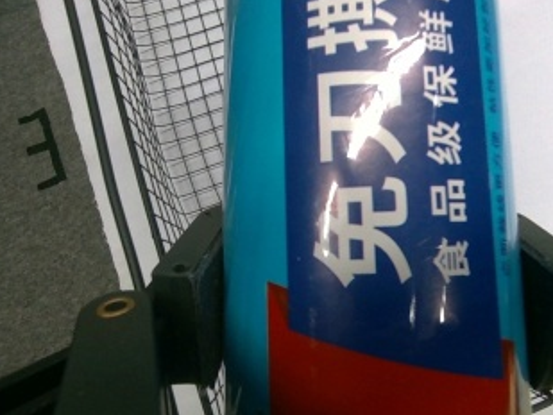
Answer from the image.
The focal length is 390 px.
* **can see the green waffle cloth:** Nope
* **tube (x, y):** 385,172
